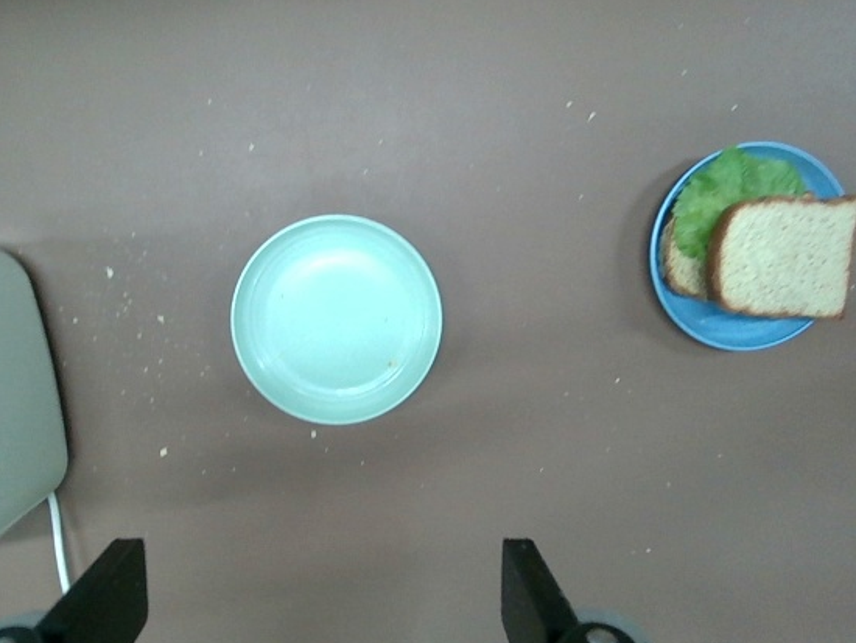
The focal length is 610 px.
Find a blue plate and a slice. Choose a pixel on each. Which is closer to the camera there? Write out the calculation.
Blue plate: at (724, 330), depth: about 59.6 cm
Slice: at (780, 249), depth: about 53.7 cm
Compare the depths: 53.7 < 59.6
Closer to the camera: slice
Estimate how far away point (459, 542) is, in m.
0.63
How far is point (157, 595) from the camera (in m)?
0.62
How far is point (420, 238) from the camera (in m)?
0.58
